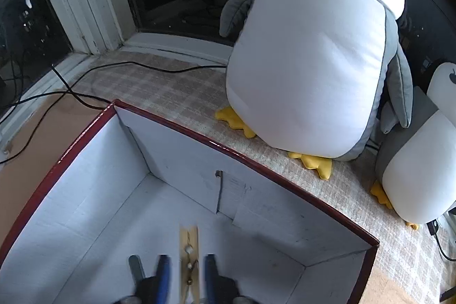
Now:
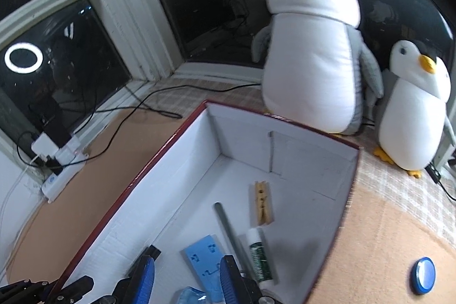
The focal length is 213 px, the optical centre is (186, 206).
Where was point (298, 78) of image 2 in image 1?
[288, 71]
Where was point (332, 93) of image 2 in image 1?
[340, 106]
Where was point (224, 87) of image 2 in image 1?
[179, 66]
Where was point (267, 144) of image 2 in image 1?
[213, 183]
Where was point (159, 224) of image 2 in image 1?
[60, 277]
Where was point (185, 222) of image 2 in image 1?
[92, 275]
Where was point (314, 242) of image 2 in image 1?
out of view
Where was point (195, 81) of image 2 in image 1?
[145, 57]
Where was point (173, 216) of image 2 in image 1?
[79, 264]
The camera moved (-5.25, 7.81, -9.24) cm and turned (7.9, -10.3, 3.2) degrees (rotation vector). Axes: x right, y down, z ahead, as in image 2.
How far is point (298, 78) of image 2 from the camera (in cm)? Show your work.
Match in image 1: (288, 71)
Lens distortion: too large to triangulate
Estimated depth ~ 22.2 cm
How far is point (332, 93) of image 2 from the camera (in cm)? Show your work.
Match in image 1: (340, 106)
Lens distortion: too large to triangulate
Estimated depth ~ 20.4 cm
